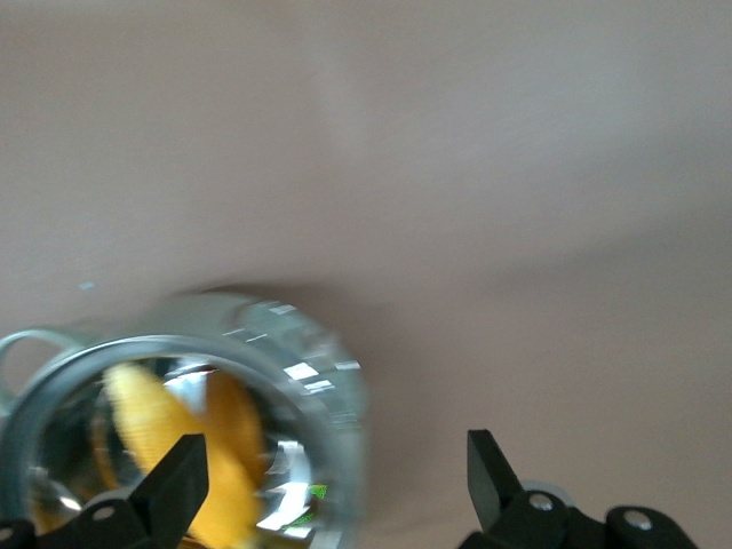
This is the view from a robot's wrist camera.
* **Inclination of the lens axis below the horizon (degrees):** 81
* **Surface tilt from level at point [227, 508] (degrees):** 34
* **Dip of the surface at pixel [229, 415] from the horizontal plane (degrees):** 46
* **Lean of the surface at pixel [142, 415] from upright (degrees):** 80
